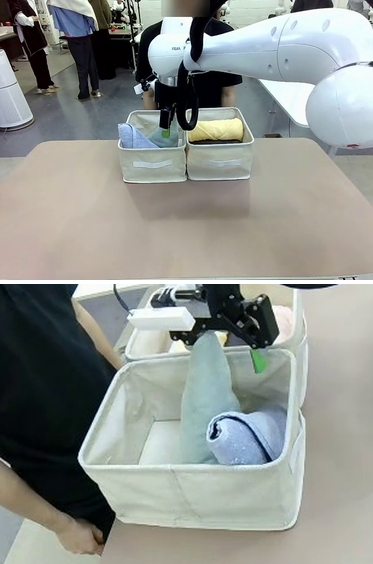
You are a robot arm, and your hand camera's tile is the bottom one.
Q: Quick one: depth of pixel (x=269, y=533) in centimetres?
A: Around 58.0cm.
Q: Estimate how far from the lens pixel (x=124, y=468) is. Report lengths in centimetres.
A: Around 54.3cm.
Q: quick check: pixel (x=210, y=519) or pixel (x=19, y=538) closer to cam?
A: Pixel (x=210, y=519).
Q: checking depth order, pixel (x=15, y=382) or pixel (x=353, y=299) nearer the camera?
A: Pixel (x=15, y=382).
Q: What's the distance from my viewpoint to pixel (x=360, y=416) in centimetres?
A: Around 67.5cm.
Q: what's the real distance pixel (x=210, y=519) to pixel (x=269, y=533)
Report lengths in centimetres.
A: Around 8.4cm.
